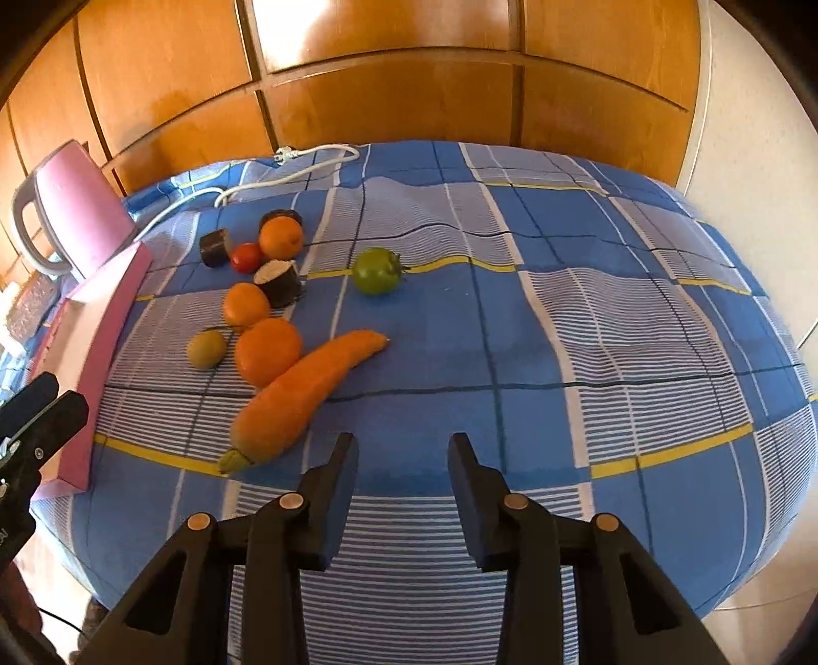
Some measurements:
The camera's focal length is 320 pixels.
More than 70 millimetres wide: is that true of the green fruit at pixel (377, 278)? (yes/no) Answer: no
Between the carrot at pixel (302, 389) and the green fruit at pixel (377, 278), which is further from where the shot was taken? Answer: the green fruit
